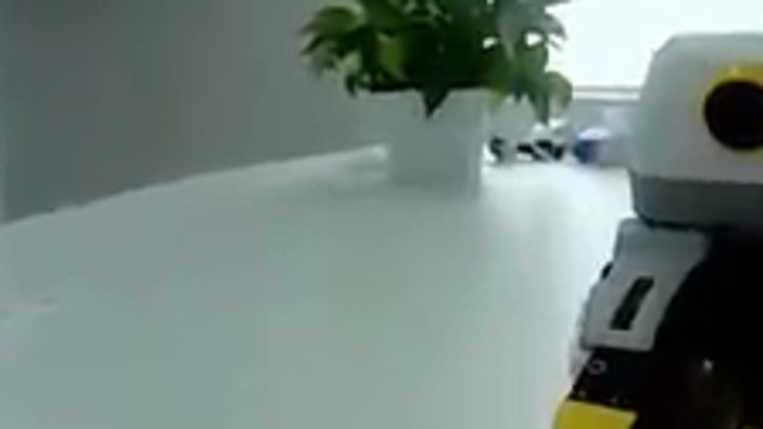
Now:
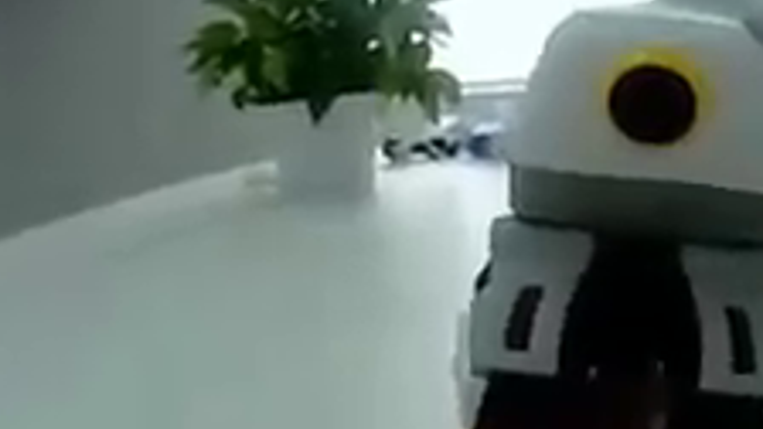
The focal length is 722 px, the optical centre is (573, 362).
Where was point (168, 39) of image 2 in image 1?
[284, 20]
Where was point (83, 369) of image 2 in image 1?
[186, 328]
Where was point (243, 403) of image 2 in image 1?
[349, 374]
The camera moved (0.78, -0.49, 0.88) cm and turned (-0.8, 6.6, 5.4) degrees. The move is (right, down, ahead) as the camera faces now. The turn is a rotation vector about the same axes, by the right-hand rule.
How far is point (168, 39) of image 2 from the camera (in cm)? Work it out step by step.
Match in image 1: (284, 20)
Lens distortion: too large to triangulate
Depth by eye ≈ 210.1 cm
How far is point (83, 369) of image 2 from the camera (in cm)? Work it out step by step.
Match in image 1: (186, 328)
Lens distortion: too large to triangulate
Depth by eye ≈ 30.5 cm
